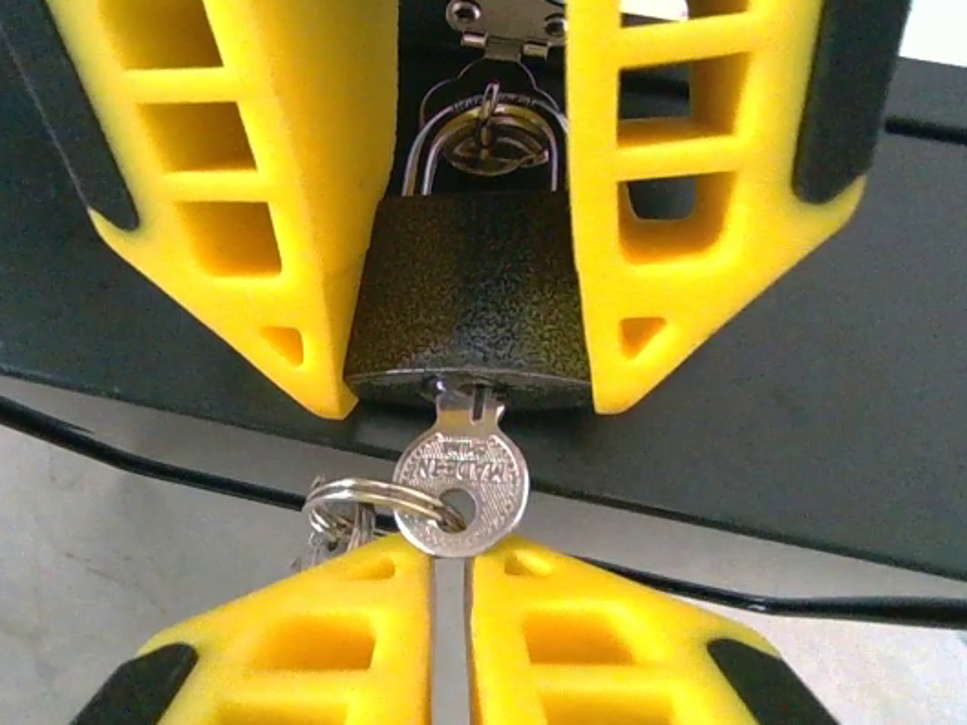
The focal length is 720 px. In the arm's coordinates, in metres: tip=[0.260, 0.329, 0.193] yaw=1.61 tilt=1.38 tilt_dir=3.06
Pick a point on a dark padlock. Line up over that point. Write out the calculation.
Dark padlock: at (465, 304)
Where the gripper would land: (449, 567)
Error right in the image ≈ -0.013 m (measured in the arm's xy plane; from this camera angle, the point appears right of the landing spot)
Error up in the image ≈ 0.019 m
Image right, in the arm's axes = (cos(yaw), sin(yaw)) = (cos(1.61), sin(1.61)) = (-0.039, 0.999)
Image up, in the arm's axes = (-sin(yaw), cos(yaw)) = (-0.999, -0.039)
Move = error right × image right + error up × image up = -0.013 × (-0.039, 0.999) + 0.019 × (-0.999, -0.039) = (-0.018, -0.014) m
Target = tip + move = (0.260, 0.329) + (-0.018, -0.014) = (0.242, 0.315) m
Distance to move = √((-0.018)² + (-0.014)²) = 0.023 m
Already lined up (within 0.02 m)? 0.023 ≥ 0.02, so no
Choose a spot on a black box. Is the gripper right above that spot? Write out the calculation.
Black box: at (885, 369)
Where the gripper would land: (449, 567)
Error right in the image ≈ 0.051 m
Error up in the image ≈ 0.025 m
Image right, in the arm's axes = (cos(yaw), sin(yaw)) = (cos(1.61), sin(1.61)) = (-0.039, 0.999)
Image up, in the arm's axes = (-sin(yaw), cos(yaw)) = (-0.999, -0.039)
Move = error right × image right + error up × image up = 0.051 × (-0.039, 0.999) + 0.025 × (-0.999, -0.039) = (-0.027, 0.050) m
Target = tip + move = (0.260, 0.329) + (-0.027, 0.050) = (0.233, 0.379) m
Distance to move = √((-0.027)² + 0.050²) = 0.057 m
Lined up (within 0.02 m)? 0.057 ≥ 0.02, so no
